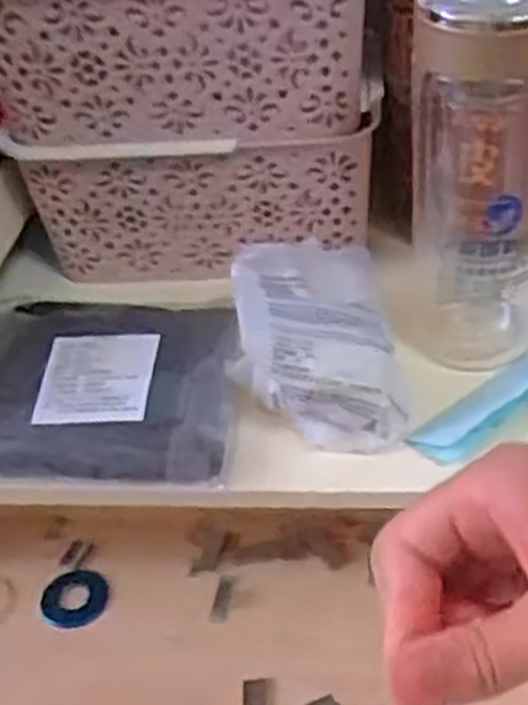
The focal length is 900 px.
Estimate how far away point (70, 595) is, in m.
0.60
